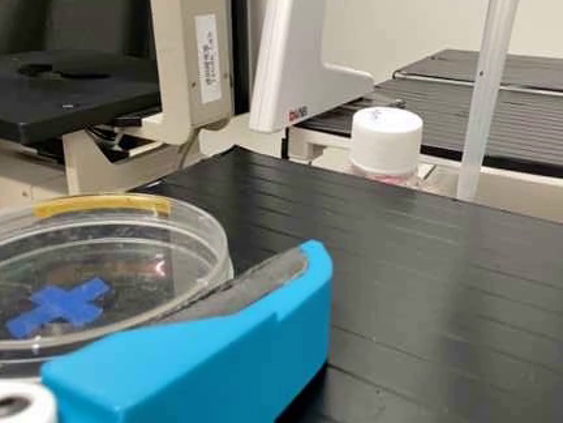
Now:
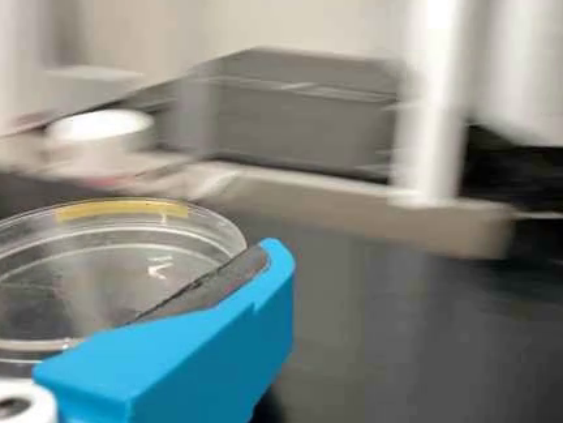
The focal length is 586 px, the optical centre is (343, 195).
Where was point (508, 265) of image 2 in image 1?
out of view
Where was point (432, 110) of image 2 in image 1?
out of view
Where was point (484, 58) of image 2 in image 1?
out of view
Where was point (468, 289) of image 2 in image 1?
out of view
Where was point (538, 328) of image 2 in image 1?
out of view
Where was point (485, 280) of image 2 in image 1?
out of view
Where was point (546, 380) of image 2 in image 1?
out of view
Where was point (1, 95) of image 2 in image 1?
[278, 89]
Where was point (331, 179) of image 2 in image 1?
out of view
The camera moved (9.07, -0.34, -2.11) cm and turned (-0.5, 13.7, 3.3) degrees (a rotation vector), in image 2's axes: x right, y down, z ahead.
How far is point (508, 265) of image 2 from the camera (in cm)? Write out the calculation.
Same point in image 1: out of view, so can't triangulate
Estimated depth ≈ 27.7 cm
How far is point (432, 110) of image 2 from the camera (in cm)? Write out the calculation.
Same point in image 1: out of view, so can't triangulate
Estimated depth ≈ 31.4 cm
